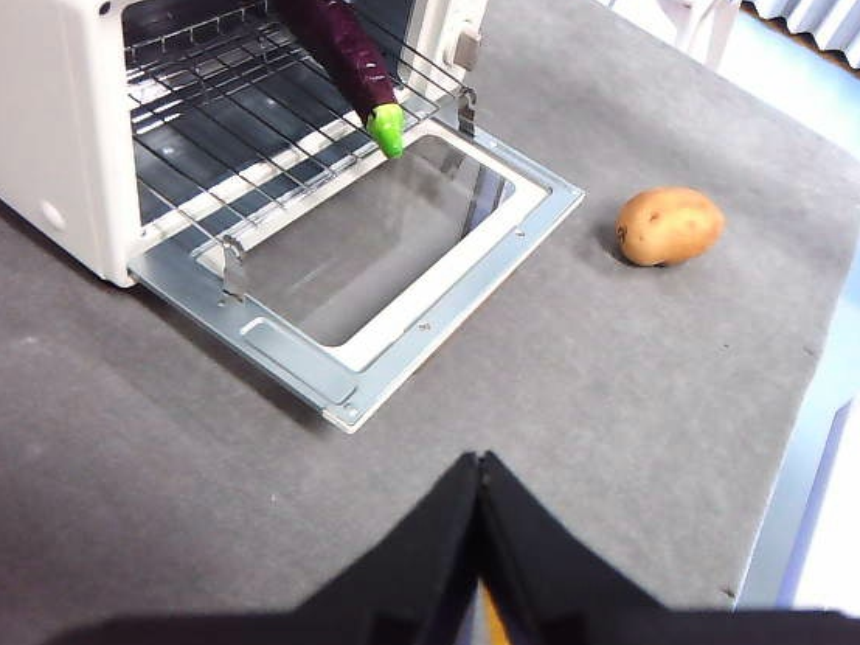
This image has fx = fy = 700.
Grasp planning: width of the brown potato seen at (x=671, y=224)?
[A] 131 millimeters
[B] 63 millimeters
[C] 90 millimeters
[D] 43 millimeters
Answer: [B]
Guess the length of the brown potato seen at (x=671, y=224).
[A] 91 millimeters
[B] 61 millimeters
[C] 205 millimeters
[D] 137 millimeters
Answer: [A]
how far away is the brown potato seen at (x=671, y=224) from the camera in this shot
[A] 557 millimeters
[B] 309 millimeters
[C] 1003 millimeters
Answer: [A]
